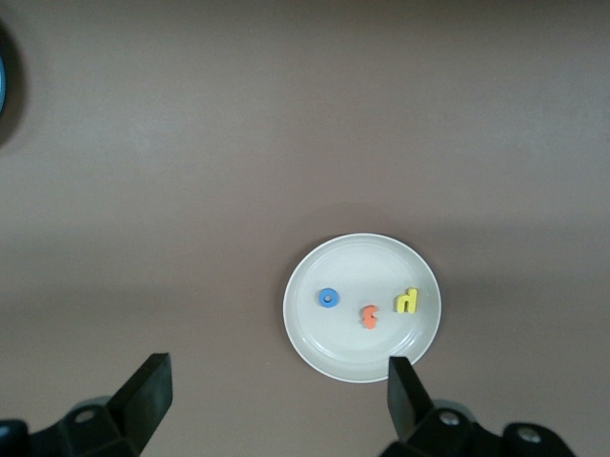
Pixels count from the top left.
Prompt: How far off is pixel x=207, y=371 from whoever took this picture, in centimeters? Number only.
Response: 50.6

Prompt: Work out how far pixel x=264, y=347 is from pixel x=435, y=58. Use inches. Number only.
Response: 16.7

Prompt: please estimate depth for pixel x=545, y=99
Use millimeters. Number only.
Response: 440

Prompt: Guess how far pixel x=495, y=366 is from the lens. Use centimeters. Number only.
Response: 49.3

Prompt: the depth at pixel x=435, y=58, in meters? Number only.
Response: 0.436

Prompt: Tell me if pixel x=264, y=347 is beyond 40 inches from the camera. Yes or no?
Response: No.

